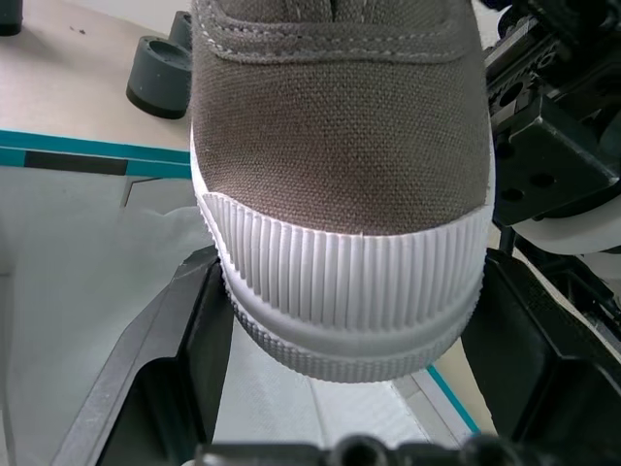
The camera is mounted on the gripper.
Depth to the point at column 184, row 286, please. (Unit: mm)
74 millimetres.
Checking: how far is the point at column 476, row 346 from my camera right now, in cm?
7.8 centimetres.
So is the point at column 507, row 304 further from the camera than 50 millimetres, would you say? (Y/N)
Y.
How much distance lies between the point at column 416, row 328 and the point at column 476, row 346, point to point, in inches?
0.9 inches.
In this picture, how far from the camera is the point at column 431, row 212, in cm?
6.0 centimetres.
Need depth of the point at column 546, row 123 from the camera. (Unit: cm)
8.0 centimetres.
